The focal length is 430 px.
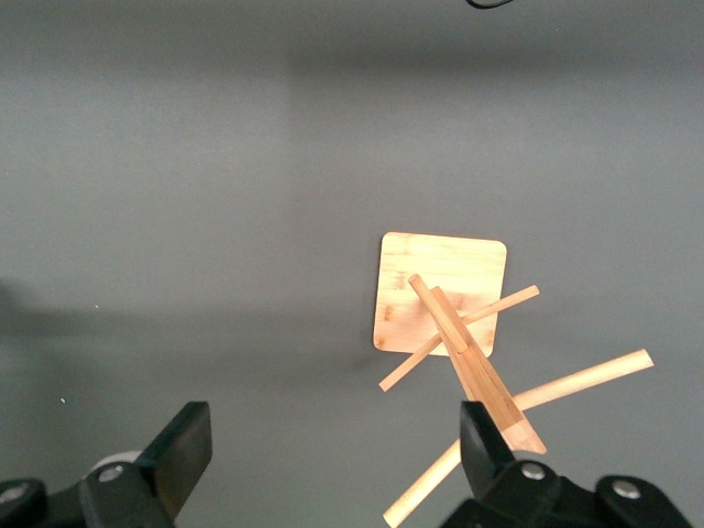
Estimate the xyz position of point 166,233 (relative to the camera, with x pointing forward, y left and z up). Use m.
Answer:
(0.573, 0.255, 0.043)

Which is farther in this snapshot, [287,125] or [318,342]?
[318,342]

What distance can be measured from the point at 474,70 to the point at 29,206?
61.5 cm

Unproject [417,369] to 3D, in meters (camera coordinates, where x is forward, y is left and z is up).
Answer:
(0.593, -0.087, -0.144)

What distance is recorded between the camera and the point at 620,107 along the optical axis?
0.527 metres

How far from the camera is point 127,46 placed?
0.535 metres

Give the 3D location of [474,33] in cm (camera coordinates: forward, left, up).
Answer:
(51.9, -14.7, 28.5)

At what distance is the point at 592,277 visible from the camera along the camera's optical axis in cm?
56.4

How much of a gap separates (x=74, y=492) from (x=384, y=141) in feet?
1.639

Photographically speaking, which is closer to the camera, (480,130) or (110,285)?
(480,130)

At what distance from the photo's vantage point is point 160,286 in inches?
23.06

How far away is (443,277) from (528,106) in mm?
240

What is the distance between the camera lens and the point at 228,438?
2.032 ft

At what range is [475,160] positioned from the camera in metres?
0.544

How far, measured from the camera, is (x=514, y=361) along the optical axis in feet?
1.925

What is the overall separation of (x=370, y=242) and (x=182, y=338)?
29.7 cm

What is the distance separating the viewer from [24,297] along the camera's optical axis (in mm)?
594

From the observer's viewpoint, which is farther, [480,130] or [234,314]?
[234,314]

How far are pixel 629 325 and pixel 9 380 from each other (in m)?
0.882

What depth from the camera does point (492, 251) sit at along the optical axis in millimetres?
551

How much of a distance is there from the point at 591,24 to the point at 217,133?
0.483 meters
